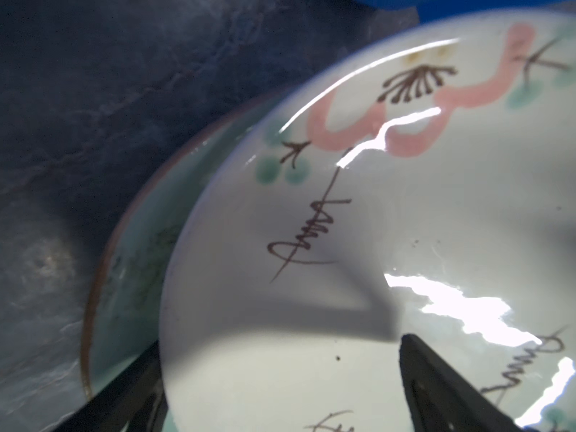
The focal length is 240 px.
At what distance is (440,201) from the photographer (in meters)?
0.08

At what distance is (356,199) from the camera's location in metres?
0.07

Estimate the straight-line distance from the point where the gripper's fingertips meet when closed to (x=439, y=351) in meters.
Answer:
0.06

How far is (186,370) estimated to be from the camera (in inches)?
3.18

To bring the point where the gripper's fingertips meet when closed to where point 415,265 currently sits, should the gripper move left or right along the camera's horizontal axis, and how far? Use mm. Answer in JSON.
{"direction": "right", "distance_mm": 47}

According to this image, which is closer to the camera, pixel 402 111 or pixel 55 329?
pixel 402 111

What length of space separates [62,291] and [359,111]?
0.363 ft

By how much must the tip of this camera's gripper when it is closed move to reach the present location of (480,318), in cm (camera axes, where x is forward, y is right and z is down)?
(0.0, 7.6, -1.3)

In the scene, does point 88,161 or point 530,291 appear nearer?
point 88,161

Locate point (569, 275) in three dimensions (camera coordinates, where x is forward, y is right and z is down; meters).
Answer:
(0.092, 0.105, 0.021)

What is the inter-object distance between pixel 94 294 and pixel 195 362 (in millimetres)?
37

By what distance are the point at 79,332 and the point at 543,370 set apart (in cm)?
18.8

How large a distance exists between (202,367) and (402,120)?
0.311ft

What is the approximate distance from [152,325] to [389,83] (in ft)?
0.34

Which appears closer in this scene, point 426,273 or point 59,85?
point 59,85

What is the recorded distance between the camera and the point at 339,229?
77 millimetres

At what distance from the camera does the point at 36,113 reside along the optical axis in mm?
64

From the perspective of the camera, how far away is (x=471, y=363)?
102mm

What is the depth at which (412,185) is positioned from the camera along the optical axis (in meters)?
0.08

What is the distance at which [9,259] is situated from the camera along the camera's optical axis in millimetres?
73

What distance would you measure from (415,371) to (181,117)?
11.3cm

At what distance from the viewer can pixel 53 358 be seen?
9.0cm

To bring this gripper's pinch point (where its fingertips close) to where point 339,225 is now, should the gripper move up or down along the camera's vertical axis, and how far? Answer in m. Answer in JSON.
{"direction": "up", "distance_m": 0.047}

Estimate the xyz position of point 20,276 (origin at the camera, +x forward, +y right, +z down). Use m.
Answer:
(0.076, -0.085, 0.018)

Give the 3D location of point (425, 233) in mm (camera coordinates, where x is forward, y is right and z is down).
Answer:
(82, 46, 5)
